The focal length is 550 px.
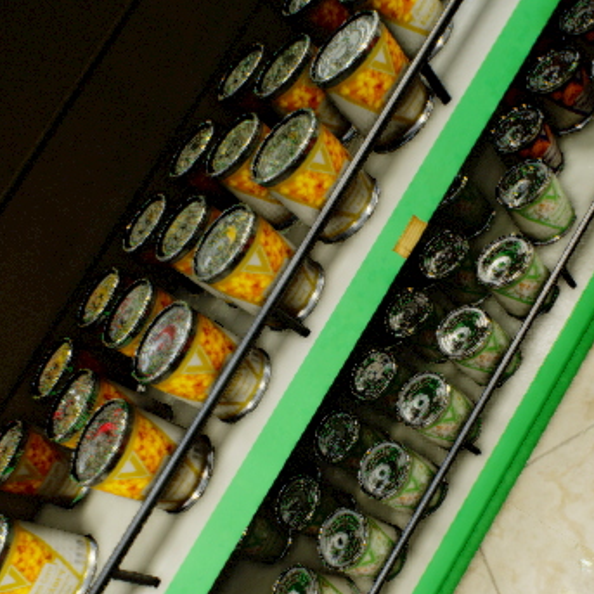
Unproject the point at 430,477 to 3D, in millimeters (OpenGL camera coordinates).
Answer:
(307, -415, -1195)

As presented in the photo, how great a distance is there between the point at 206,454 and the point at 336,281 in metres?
0.36

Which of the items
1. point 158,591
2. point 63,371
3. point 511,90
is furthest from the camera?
point 511,90

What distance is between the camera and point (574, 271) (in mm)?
1313

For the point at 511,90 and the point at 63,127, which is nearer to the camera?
the point at 63,127

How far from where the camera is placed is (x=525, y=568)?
1144 millimetres

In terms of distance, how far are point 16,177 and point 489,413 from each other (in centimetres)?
112

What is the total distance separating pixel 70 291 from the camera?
1266 mm

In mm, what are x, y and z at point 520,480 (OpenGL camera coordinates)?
(554, -456, -1268)

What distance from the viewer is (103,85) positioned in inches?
48.9

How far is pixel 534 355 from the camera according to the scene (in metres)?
1.26

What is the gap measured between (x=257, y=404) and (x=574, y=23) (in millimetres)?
1378

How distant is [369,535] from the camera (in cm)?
114

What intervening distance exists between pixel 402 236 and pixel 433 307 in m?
0.50

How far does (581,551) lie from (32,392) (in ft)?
3.99

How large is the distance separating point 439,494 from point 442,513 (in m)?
0.05

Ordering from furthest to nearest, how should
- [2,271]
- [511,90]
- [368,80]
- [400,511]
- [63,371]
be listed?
[511,90], [400,511], [2,271], [63,371], [368,80]

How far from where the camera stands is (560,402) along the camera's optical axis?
4.28 ft

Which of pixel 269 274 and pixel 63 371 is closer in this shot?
pixel 269 274

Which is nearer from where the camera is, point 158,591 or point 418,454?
point 158,591

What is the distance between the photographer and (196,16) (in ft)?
4.31

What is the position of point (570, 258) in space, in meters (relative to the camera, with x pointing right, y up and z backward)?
(0.68, 0.09, -1.34)

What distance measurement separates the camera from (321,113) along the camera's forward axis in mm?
1112
